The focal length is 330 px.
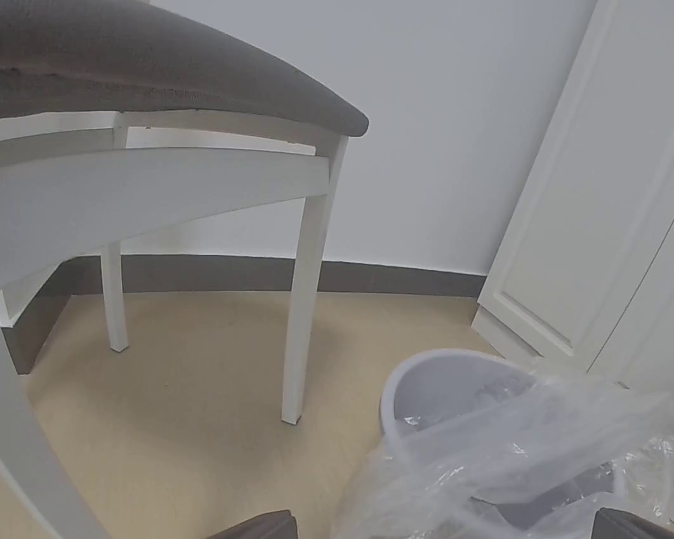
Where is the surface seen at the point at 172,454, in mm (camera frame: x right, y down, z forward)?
(-245, 236, 407)

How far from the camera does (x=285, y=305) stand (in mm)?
859

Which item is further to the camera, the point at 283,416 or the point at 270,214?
the point at 270,214

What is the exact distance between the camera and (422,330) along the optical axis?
2.819 feet

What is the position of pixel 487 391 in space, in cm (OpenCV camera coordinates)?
(16.6, 13.5, 32.6)

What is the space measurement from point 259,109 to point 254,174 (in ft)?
0.184

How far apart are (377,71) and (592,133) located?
0.519 m

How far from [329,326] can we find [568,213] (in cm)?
62.8

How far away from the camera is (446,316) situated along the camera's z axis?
38.34 inches

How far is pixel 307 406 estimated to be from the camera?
53.6 centimetres

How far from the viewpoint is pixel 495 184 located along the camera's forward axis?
3.281 ft

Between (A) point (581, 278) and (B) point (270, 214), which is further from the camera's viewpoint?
(B) point (270, 214)

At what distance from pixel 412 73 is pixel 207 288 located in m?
0.734

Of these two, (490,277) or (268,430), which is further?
(490,277)

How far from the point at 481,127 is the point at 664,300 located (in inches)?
27.72

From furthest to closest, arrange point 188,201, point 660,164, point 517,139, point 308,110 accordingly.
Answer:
point 517,139
point 660,164
point 308,110
point 188,201

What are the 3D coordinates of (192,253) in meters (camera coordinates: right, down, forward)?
(-0.349, -0.047, 0.817)

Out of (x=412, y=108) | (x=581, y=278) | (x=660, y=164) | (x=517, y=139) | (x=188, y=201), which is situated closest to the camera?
(x=188, y=201)

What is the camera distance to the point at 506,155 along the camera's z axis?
3.166ft

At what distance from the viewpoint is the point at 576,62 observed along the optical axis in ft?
2.111

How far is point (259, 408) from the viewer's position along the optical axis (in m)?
0.517

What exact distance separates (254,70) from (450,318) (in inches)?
36.47

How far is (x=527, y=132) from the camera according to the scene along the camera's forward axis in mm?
946
